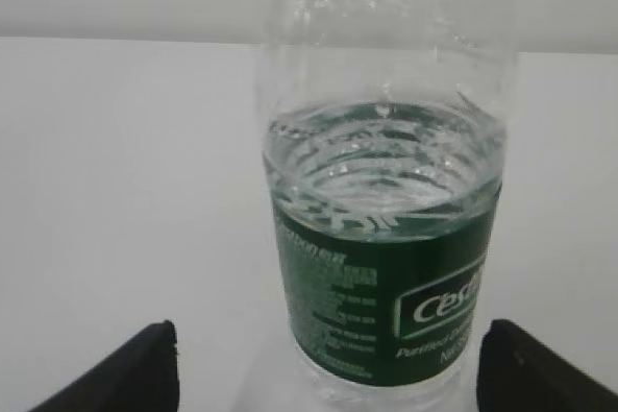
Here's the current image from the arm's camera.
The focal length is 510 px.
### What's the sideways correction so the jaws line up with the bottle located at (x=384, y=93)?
Right 4.6 centimetres

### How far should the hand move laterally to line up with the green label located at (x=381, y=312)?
Right 1.5 centimetres

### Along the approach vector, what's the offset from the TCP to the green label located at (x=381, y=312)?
Approximately 1.2 centimetres

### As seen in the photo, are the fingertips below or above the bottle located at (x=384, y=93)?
Below

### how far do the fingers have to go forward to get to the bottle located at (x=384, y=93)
Approximately 25.8 centimetres

